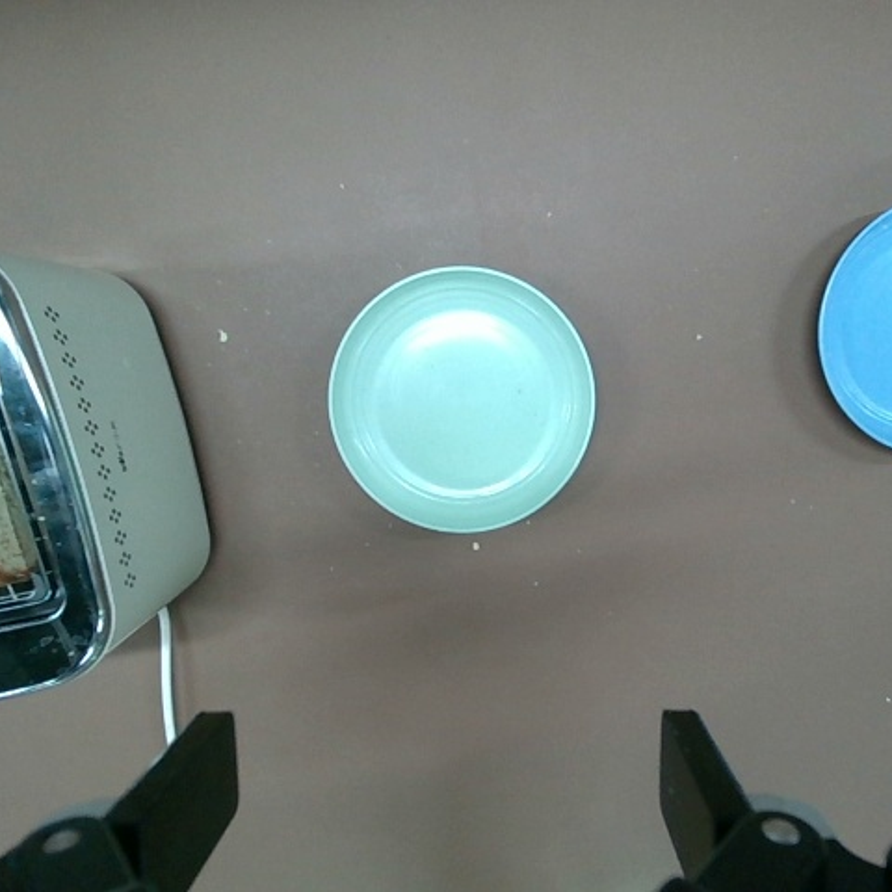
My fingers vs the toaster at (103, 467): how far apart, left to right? Roughly 217 millimetres to the left for the toaster at (103, 467).
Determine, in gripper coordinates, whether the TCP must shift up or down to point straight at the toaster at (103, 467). To aim directly at the toaster at (103, 467), the end effector must shift, in its own frame, up.
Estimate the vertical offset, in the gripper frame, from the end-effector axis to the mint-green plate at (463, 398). The up/down move of the end effector in its own frame that lines it up with the mint-green plate at (463, 398) is 70 millimetres up.
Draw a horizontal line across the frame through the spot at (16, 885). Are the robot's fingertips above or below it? The robot's fingertips appear above the spot at (16, 885) in the frame.
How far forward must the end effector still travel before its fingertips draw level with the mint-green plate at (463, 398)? About 399 millimetres, forward only.
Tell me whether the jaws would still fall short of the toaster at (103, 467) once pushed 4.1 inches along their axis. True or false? true
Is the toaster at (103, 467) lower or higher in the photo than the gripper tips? In the photo, the toaster at (103, 467) appears higher than the gripper tips.
